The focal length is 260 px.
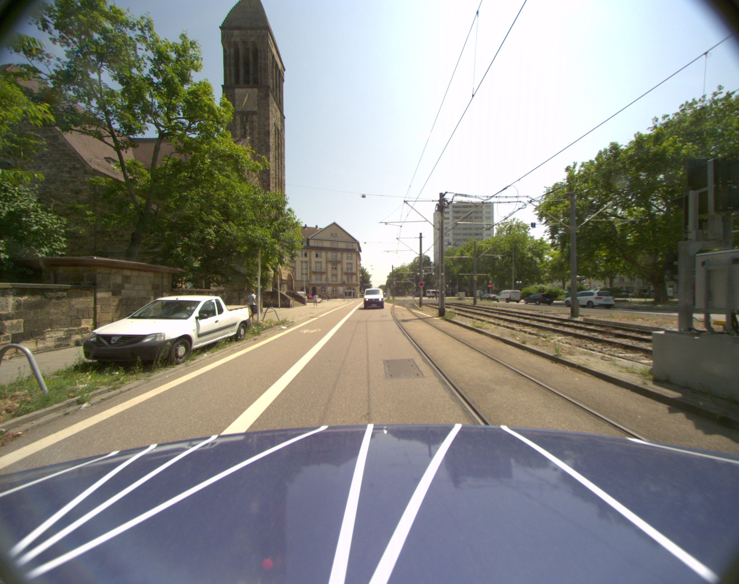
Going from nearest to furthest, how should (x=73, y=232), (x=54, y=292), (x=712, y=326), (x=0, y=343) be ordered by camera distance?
(x=712, y=326) → (x=0, y=343) → (x=54, y=292) → (x=73, y=232)

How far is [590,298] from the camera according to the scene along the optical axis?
24.5 metres

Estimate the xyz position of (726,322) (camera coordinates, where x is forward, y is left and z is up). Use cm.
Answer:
(317, -433, -34)

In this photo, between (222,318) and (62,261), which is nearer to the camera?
(222,318)

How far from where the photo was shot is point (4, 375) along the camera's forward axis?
17.7 feet

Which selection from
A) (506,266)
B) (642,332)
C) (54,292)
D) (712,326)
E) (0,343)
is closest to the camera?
(712,326)

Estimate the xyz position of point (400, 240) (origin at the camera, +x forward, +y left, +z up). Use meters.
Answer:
(27.03, -3.04, 5.66)

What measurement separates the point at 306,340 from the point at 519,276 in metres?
77.3

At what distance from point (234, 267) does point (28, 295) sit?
8732 mm

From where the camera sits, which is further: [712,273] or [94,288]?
[94,288]

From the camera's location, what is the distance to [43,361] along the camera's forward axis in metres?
6.48

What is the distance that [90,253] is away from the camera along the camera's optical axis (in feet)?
64.0

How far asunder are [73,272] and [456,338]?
40.0ft

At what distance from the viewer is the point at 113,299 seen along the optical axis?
8519 millimetres

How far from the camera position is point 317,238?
79.6 meters

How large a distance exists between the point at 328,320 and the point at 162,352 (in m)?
11.0

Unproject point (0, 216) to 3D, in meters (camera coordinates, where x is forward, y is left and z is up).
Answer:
(6.91, 9.87, 2.08)

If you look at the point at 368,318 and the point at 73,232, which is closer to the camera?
the point at 73,232

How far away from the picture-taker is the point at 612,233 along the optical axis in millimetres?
28469

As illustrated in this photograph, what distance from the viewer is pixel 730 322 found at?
312 cm

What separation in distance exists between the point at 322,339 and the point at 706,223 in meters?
9.16

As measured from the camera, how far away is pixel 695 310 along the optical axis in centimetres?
356

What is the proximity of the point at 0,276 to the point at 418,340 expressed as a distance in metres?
12.3
